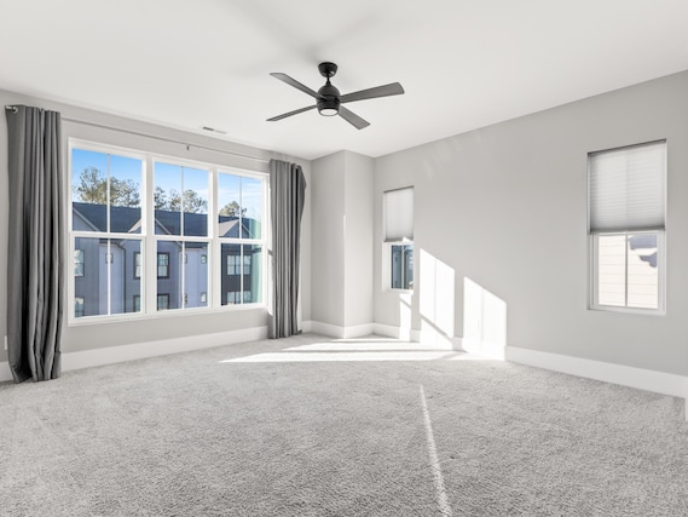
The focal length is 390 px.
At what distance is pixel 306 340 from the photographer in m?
5.57

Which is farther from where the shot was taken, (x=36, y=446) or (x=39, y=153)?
(x=39, y=153)

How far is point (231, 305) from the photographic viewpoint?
17.9 feet

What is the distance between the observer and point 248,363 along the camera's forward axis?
432 cm

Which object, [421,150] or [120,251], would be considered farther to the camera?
[421,150]

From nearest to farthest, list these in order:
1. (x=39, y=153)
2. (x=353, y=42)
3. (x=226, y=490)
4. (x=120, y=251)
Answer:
(x=226, y=490) < (x=353, y=42) < (x=39, y=153) < (x=120, y=251)

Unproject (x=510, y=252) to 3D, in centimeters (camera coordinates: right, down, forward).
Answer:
(194, -7, 454)

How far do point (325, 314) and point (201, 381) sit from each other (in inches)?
106

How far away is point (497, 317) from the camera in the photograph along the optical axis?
4.63 meters

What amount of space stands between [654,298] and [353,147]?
3.95 metres

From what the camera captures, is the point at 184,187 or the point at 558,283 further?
the point at 184,187

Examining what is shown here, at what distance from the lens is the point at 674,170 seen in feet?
11.1

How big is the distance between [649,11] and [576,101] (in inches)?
56.9

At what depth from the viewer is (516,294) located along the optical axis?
14.7 ft

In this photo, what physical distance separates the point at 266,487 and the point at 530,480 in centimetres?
140

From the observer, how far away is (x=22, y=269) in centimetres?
371

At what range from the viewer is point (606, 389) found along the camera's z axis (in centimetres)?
355

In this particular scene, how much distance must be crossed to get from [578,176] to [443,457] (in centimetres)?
321

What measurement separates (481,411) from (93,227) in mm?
4387

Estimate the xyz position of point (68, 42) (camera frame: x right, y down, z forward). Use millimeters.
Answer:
(-2127, -1660, 2941)

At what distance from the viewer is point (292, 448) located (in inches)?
94.4

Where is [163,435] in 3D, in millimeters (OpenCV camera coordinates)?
(-1207, 1182, 2565)

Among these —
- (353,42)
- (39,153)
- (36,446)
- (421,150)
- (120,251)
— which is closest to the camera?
(36,446)
